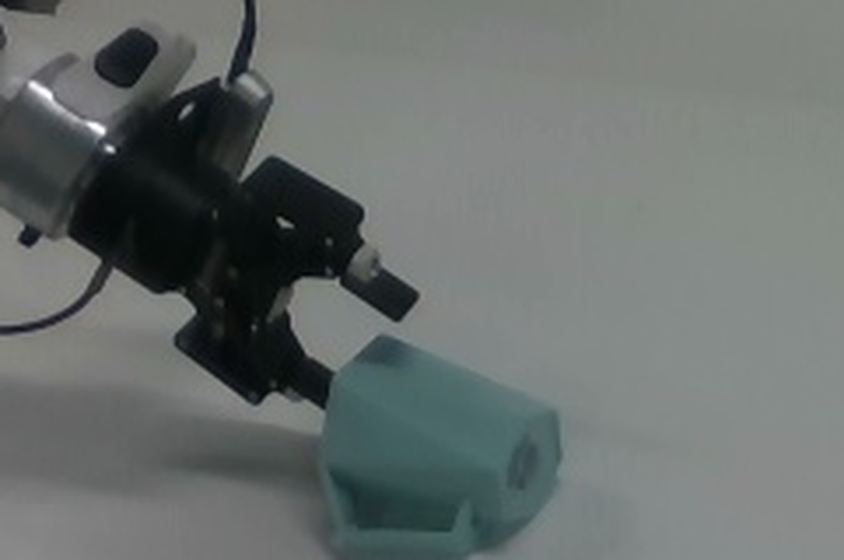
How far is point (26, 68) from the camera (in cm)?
108.6
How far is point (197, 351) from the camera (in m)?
1.15
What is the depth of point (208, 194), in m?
1.09
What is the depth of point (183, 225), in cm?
108.3
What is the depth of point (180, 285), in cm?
113.1
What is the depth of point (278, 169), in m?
1.08
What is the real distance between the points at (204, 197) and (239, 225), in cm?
2.4
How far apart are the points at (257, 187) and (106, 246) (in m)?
0.09
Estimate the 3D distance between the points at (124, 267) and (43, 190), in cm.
5.7
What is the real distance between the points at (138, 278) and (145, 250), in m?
0.02
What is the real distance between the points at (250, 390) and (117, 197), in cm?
13.6
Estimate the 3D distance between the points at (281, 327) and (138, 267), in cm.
9.0
